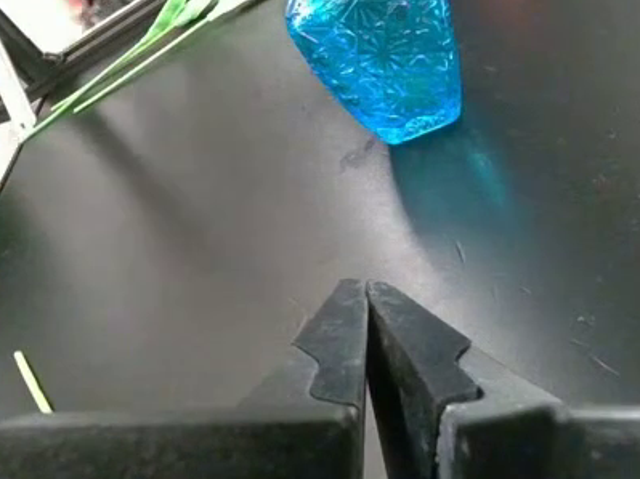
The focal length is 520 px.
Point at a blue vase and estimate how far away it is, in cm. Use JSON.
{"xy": [368, 16], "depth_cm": 21.5}
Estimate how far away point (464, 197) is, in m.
0.233
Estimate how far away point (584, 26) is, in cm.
27.3
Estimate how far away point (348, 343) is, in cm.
7.4
